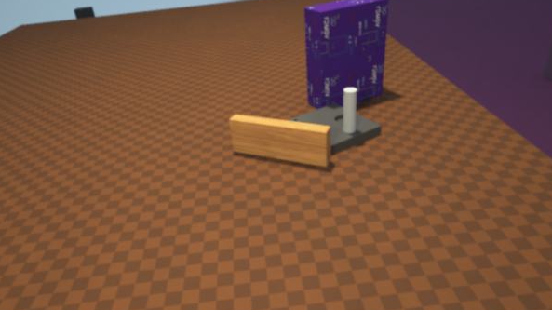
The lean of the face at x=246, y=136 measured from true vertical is 0 degrees.
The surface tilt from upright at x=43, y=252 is 90 degrees.
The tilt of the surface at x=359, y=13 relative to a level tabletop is 90 degrees.
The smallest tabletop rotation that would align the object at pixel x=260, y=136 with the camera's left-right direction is 24 degrees.
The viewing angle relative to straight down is 59 degrees.
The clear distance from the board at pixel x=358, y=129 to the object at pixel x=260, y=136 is 7 mm.
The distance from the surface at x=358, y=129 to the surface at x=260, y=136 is 119 mm.
